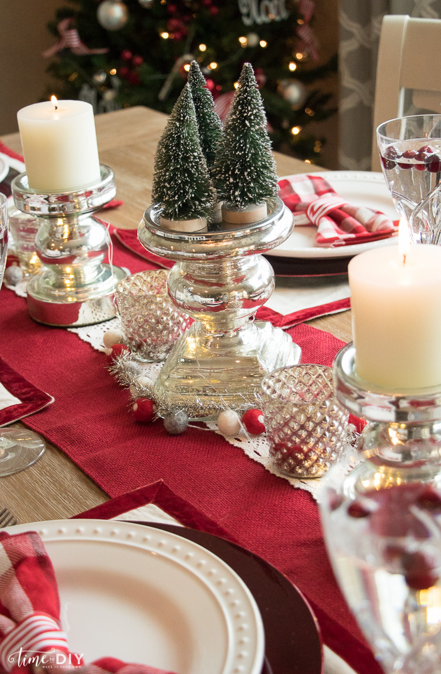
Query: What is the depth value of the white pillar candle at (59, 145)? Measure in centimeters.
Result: Depth: 96.2 centimeters.
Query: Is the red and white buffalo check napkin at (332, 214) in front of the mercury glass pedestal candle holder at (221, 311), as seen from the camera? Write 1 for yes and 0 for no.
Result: 0
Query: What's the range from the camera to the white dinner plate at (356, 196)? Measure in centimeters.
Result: That's 115.2 centimeters.
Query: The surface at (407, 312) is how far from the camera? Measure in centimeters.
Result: Looks like 61.9 centimeters.
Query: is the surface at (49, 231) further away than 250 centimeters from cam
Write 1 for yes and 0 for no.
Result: 0
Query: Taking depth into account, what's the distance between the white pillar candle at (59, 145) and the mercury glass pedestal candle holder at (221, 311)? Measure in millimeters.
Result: About 240 millimeters, straight-line.
